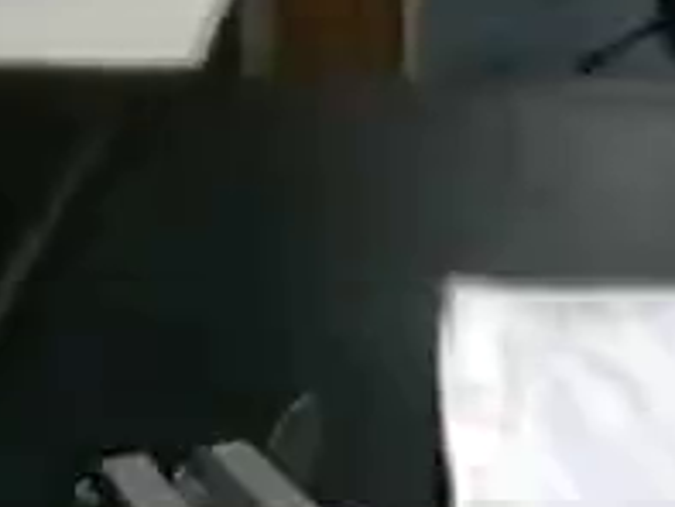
**From the camera, how far is the point at (471, 25), in cm?**
293.7

**Where along the depth axis is the point at (80, 357), counting from the camera, in cm?**
46.5

**How far would I have to move to get from the point at (471, 25) to the point at (80, 357) in a straight line, in cm?**
259.5

